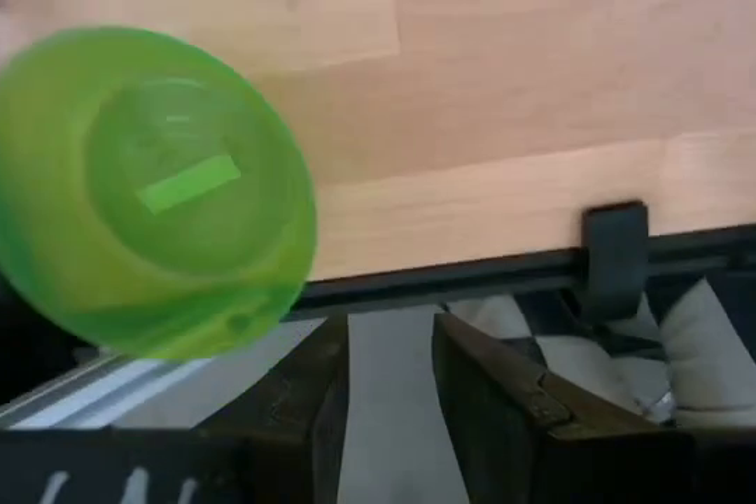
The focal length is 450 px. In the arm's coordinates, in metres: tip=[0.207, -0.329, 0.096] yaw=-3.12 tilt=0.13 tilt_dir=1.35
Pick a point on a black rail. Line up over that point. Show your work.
Black rail: at (458, 273)
Spot straight below the gripper: (380, 197)
Error right in the picture ~ 0.037 m
Error up in the picture ~ -0.037 m
Picture right, in the arm's axes = (cos(yaw), sin(yaw)) = (cos(-3.12), sin(-3.12)) = (-1.000, -0.022)
Picture up, in the arm's axes = (-sin(yaw), cos(yaw)) = (0.022, -1.000)
Move = error right * picture right + error up * picture up = 0.037 * (-1.000, -0.022) + (-0.037) * (0.022, -1.000) = (-0.038, 0.036) m
Goal = tip + move = (0.207, -0.329) + (-0.038, 0.036) = (0.169, -0.293) m
Distance to move = sqrt((-0.038)**2 + 0.036**2) = 0.052 m
Lined up before the move (within 0.02 m)? 0.052 >= 0.02, so no
